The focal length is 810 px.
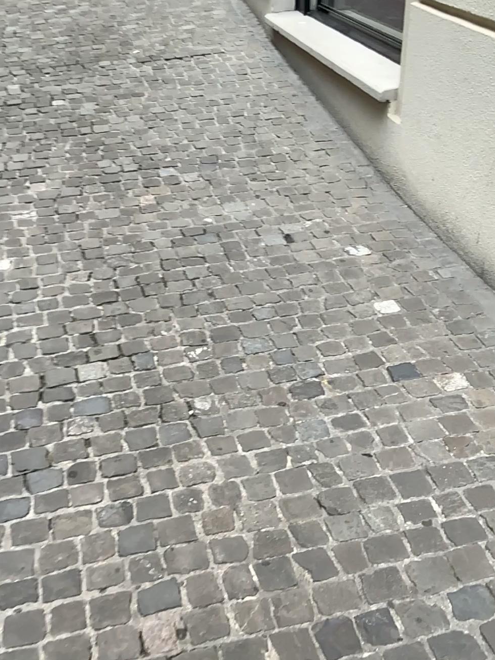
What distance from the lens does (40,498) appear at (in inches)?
86.2

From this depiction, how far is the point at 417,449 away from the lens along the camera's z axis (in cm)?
231

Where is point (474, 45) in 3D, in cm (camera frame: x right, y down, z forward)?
(86, -107, 306)

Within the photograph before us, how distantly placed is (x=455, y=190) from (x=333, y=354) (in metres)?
1.03

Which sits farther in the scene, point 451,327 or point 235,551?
point 451,327

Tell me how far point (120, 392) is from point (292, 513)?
77 cm

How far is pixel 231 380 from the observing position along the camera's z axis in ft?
8.67

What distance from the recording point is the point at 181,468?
2282 mm

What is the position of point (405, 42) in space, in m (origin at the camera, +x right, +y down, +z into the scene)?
(0.70, -1.28, 3.60)

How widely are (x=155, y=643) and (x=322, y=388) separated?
3.44 ft

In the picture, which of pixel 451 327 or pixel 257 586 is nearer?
pixel 257 586

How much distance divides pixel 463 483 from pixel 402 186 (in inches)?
81.4

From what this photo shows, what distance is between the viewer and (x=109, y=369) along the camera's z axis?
2722 mm

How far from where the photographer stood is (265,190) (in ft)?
13.2

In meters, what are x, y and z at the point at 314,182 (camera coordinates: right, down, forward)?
(0.34, -0.74, 4.11)

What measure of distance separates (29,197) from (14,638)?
263 cm

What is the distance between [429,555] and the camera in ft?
6.47

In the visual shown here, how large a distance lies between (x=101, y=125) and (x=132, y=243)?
1522 millimetres

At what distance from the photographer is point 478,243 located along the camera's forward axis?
125 inches

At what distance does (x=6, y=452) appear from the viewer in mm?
2360
